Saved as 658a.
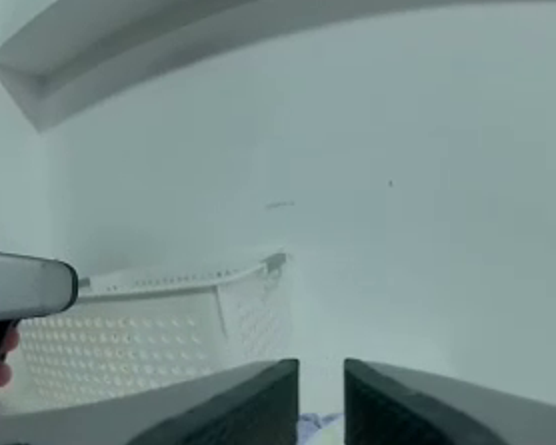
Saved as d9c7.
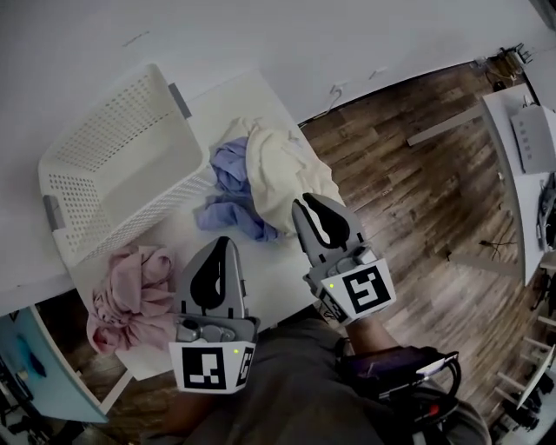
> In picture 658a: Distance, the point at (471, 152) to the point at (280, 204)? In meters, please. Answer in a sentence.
It's about 0.296 metres.
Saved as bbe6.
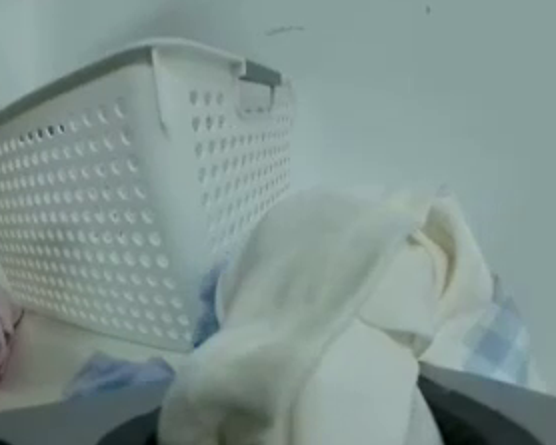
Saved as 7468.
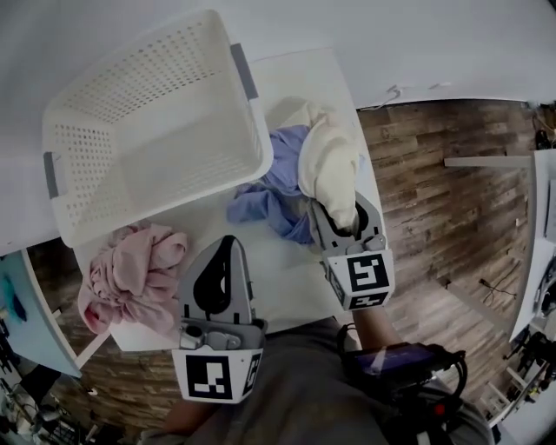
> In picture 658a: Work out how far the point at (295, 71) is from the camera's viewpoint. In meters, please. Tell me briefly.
Maybe 0.454 metres.
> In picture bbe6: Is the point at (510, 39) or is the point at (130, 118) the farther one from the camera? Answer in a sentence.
It would be the point at (510, 39).
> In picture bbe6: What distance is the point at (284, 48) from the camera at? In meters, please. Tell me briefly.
Close to 0.338 metres.
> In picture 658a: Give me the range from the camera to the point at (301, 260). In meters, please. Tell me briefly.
Roughly 0.453 metres from the viewpoint.
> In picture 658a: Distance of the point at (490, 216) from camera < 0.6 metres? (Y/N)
Y.
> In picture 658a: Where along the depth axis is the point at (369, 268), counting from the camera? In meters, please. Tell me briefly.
Somewhere near 0.423 metres.
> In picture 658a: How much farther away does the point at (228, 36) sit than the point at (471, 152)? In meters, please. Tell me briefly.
About 0.110 metres further away.
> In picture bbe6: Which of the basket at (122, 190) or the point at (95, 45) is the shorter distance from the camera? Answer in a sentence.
I'd say the basket at (122, 190).
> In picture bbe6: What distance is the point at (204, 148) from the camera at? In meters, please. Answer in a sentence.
The point at (204, 148) sits about 0.196 metres away.
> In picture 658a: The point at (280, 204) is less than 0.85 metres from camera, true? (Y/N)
Y.
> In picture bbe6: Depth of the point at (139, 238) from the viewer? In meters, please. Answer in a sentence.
It's 0.192 metres away.
